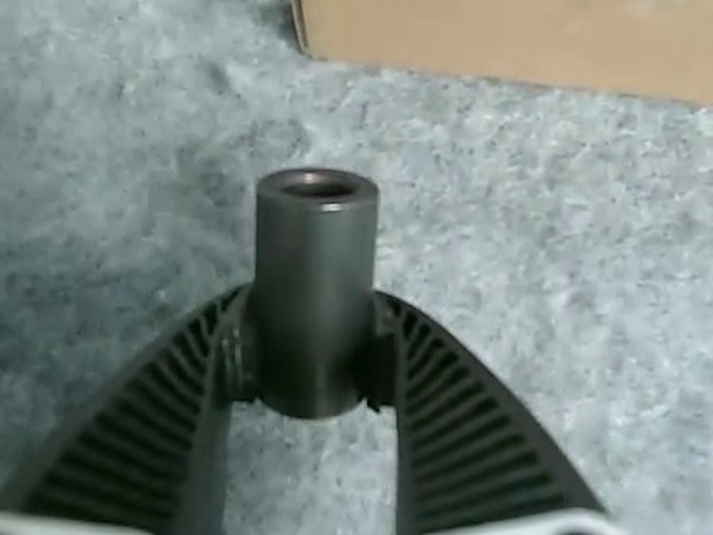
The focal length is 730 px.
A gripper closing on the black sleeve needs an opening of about 18 mm.
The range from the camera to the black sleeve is 104 mm.
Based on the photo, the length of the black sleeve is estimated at 39 mm.
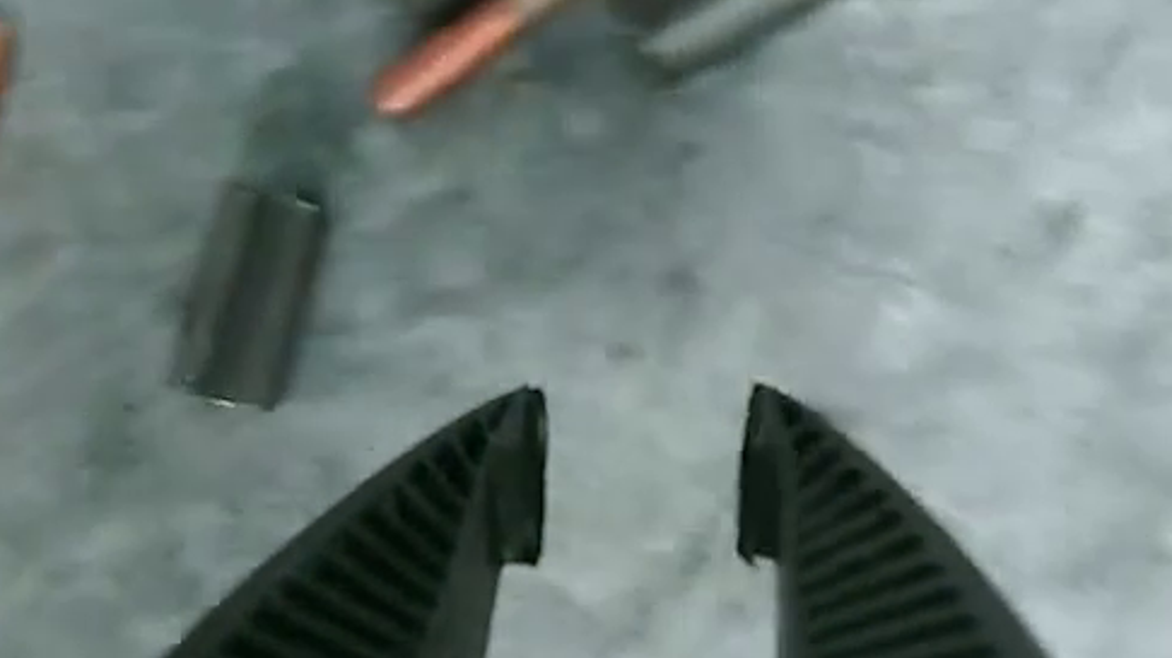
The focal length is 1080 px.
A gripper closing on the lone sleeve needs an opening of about 18 mm.
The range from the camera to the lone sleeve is 173 mm.
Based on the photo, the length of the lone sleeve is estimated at 36 mm.
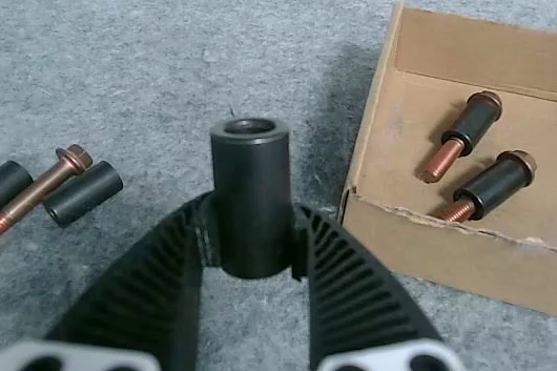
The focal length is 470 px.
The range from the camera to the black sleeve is 112 mm.
